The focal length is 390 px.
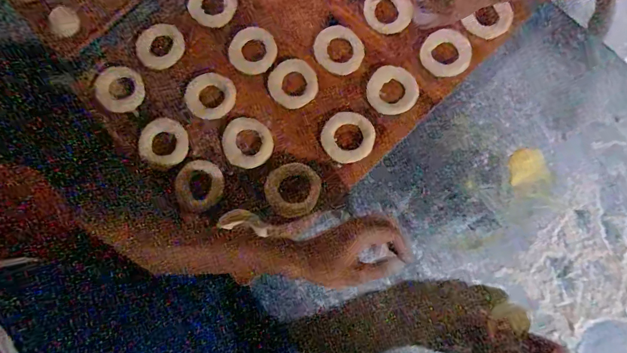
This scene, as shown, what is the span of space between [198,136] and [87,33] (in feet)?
0.868

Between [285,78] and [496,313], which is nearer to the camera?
[496,313]

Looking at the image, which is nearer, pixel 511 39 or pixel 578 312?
pixel 578 312

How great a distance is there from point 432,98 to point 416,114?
1.43 inches

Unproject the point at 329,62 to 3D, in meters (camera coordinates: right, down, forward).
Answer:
(0.024, -0.172, 0.590)

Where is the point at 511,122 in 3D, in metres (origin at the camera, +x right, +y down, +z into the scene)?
(0.286, -0.078, 0.563)

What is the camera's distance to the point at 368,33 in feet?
2.003

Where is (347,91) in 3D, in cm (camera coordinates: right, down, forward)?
(5.1, -12.8, 58.6)

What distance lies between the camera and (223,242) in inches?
21.76

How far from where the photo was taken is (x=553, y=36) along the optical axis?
587mm

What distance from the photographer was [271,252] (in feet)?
1.802

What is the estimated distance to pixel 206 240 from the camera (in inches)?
21.68

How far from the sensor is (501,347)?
1.607 ft

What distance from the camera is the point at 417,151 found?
1.853ft

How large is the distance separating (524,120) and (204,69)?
19.27 inches

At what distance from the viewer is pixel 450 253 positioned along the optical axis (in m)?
0.535

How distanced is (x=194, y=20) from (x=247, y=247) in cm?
38.0

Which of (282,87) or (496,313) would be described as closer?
(496,313)

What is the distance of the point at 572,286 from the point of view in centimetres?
52.4

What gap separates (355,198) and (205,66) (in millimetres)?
317

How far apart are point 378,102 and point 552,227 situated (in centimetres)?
29.9
